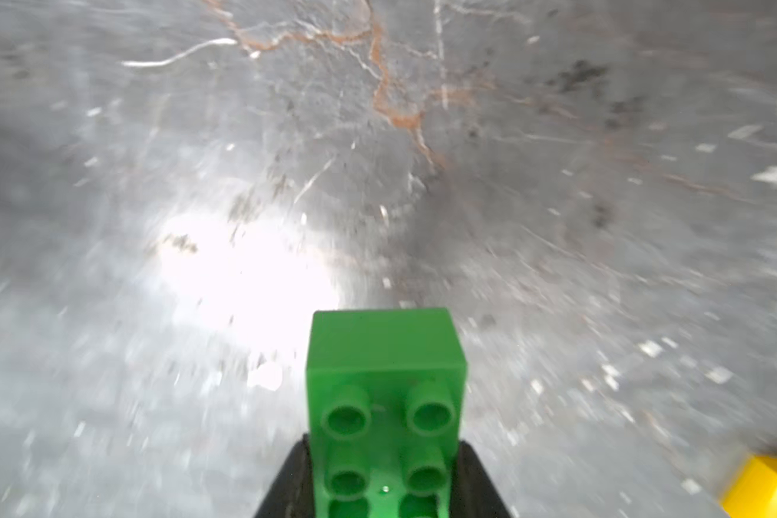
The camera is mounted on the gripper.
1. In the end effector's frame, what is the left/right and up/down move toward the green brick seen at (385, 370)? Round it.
0 cm left, 3 cm up
